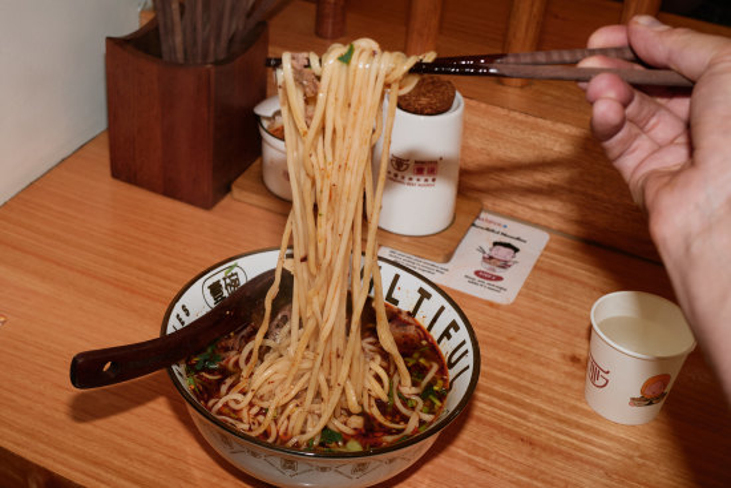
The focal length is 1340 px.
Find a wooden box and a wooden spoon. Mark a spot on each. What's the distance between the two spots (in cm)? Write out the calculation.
Wooden box: at (182, 116), depth ≈ 86.3 cm
Wooden spoon: at (182, 338), depth ≈ 71.1 cm
Difference across the image ≈ 13.3 cm
Depth difference = 86.3 - 71.1 = 15.2 cm
Straight-line distance = √(difference across the image² + depth difference²) = √(13.3² + 15.2²) = 20.2 cm
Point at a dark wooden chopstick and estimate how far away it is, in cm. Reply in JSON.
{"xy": [545, 68], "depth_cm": 67.2}
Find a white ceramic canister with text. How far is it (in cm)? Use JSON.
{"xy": [421, 170], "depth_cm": 85.5}
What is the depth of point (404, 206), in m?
0.874
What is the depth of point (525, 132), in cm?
89.0
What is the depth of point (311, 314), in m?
0.724
